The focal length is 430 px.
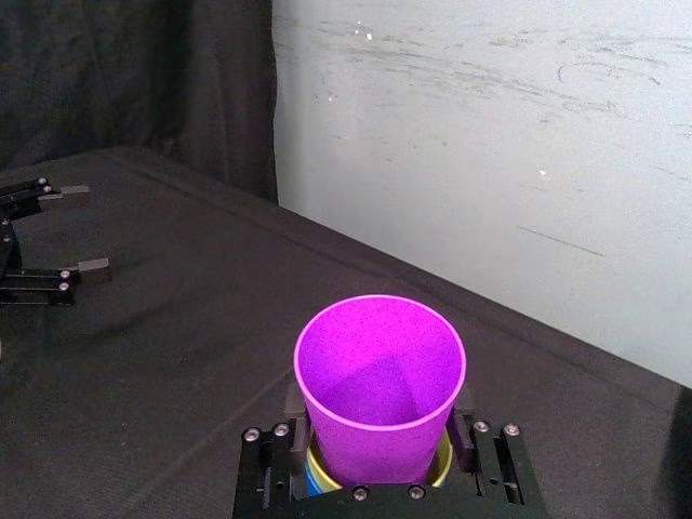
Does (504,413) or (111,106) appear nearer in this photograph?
(504,413)

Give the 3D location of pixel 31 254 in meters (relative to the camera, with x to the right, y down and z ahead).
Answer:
(-0.338, -0.012, 0.448)

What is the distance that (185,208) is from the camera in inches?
21.63

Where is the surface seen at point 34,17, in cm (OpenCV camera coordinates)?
(-41.8, -32.9, 56.0)

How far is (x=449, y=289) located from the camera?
42.1 cm

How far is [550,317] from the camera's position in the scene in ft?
2.170

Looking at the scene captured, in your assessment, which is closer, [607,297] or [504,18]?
[504,18]

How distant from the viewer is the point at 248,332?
1.198ft

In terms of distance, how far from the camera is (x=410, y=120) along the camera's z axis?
0.683 m

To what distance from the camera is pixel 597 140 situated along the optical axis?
52.1 centimetres

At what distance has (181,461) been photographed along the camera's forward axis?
0.875 feet

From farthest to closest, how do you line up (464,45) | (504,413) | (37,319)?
1. (464,45)
2. (37,319)
3. (504,413)

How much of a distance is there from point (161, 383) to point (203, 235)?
0.719ft

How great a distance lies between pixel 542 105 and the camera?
0.546m

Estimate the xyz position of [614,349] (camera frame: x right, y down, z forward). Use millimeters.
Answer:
(386, 122, 616)

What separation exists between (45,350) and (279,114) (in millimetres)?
672

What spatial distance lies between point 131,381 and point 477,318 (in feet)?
0.957

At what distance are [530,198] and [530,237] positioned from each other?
6.0cm

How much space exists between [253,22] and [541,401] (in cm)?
67.3

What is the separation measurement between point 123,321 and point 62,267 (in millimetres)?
125

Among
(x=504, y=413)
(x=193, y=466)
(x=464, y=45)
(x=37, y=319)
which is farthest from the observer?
(x=464, y=45)

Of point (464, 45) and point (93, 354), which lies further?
point (464, 45)

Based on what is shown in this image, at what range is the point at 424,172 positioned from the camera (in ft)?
2.320
